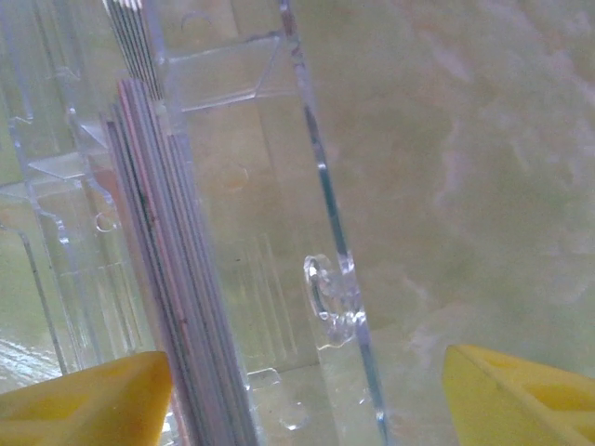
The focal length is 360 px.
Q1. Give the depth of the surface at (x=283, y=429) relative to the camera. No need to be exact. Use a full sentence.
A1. In camera coordinates, the surface at (x=283, y=429) has a depth of 6 in.

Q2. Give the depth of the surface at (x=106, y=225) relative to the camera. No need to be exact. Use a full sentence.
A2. In camera coordinates, the surface at (x=106, y=225) has a depth of 6 in.

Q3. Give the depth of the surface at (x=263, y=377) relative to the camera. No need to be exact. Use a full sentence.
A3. In camera coordinates, the surface at (x=263, y=377) has a depth of 6 in.

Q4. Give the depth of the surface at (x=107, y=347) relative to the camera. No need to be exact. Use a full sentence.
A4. In camera coordinates, the surface at (x=107, y=347) has a depth of 6 in.

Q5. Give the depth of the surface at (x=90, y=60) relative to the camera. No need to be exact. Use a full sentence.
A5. In camera coordinates, the surface at (x=90, y=60) has a depth of 6 in.

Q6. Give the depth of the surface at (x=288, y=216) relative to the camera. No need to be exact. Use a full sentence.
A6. In camera coordinates, the surface at (x=288, y=216) has a depth of 6 in.

